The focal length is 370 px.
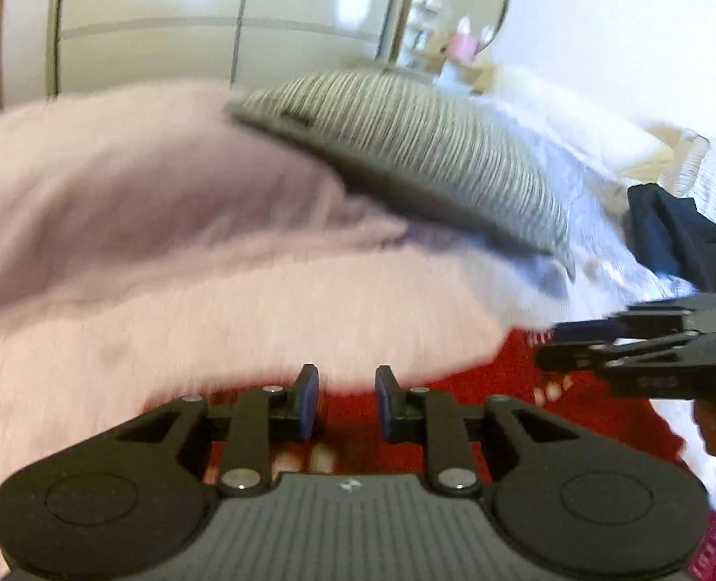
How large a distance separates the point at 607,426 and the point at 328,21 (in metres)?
1.846

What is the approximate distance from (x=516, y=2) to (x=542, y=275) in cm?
149.5

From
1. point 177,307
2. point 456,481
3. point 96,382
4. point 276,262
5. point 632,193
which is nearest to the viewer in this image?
point 456,481

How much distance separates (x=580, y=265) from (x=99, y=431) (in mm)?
571

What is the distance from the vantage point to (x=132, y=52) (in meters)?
1.136

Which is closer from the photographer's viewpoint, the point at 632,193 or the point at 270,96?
the point at 270,96

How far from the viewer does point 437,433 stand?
3.13 inches

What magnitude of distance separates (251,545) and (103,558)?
2.5 cm

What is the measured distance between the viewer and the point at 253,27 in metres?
1.303

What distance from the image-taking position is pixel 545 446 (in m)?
0.066

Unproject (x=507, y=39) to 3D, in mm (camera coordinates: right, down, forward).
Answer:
(649, -1080, 1233)

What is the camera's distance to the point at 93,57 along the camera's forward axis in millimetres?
1051

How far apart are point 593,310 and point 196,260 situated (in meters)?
0.440

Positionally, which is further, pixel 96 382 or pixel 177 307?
pixel 177 307

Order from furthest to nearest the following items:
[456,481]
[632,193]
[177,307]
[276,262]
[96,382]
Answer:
[632,193] > [276,262] > [177,307] > [96,382] > [456,481]

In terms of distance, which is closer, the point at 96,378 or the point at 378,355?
the point at 96,378

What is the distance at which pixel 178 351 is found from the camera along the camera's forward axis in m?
0.249

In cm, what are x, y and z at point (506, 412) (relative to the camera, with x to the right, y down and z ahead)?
(3.8, 3.1, 8.6)

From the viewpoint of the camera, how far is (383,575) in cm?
4.1

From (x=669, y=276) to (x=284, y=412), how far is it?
705 millimetres

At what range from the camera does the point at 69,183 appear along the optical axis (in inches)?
9.42

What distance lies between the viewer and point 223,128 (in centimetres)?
33.4

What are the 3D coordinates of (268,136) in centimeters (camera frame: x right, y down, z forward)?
(-9.2, -15.9, 35.1)
